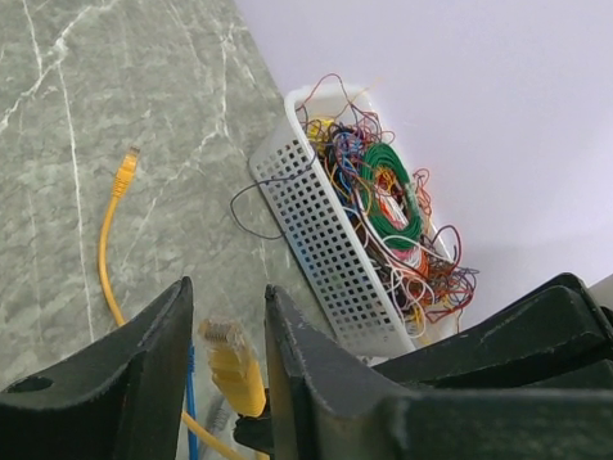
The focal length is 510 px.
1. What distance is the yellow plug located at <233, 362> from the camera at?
It's about 15.3 centimetres away.
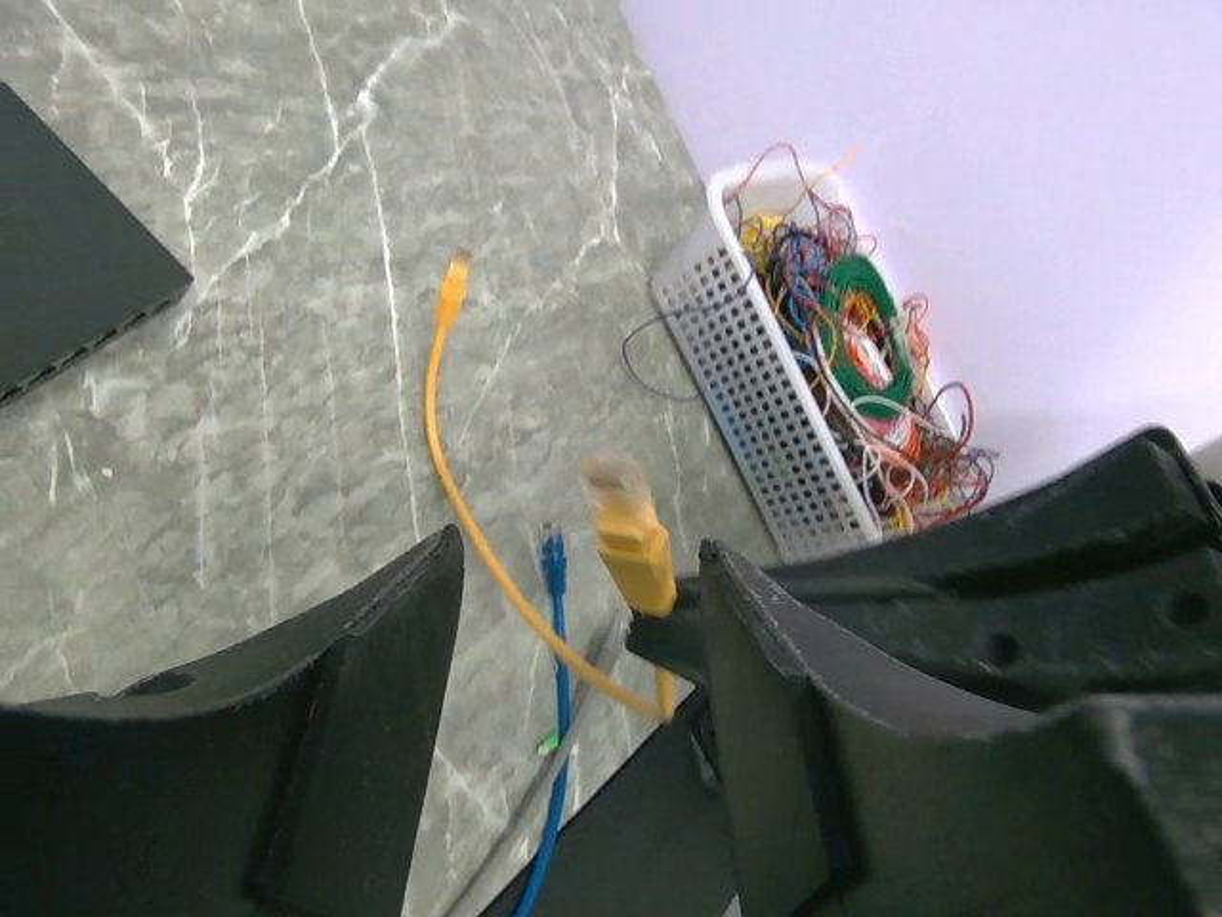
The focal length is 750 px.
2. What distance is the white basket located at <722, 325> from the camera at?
It's about 55.6 centimetres away.
